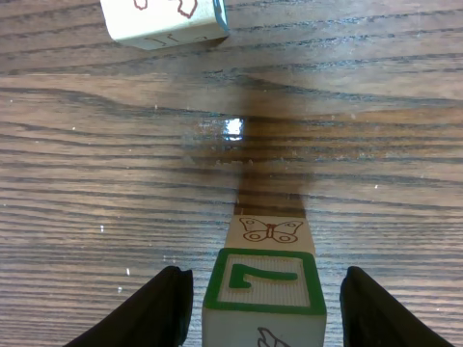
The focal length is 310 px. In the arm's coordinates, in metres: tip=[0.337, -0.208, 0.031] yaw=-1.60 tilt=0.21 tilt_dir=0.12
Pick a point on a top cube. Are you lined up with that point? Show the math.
Top cube: at (150, 24)
Spot straight below the gripper: (252, 284)
Error right in the image ≈ -0.028 m
Error up in the image ≈ 0.074 m
Image right, in the arm's axes = (cos(yaw), sin(yaw)) = (cos(-1.60), sin(-1.60)) = (-0.029, -1.000)
Image up, in the arm's axes = (-sin(yaw), cos(yaw)) = (1.000, -0.029)
Move = error right × image right + error up × image up = -0.028 × (-0.029, -1.000) + 0.074 × (1.000, -0.029) = (0.075, 0.026) m
Target = tip + move = (0.337, -0.208) + (0.075, 0.026) = (0.412, -0.182) m
Distance to move = √(0.075² + 0.026²) = 0.079 m
Lined up (within 0.02 m)? 0.079 ≥ 0.02, so no
